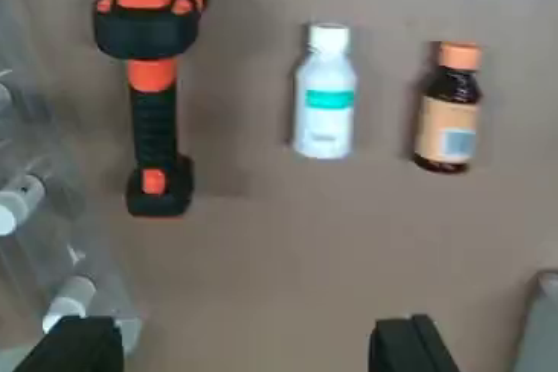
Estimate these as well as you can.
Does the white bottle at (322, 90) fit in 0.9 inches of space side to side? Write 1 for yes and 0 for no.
0

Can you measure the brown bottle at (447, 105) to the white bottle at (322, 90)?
3.8 inches

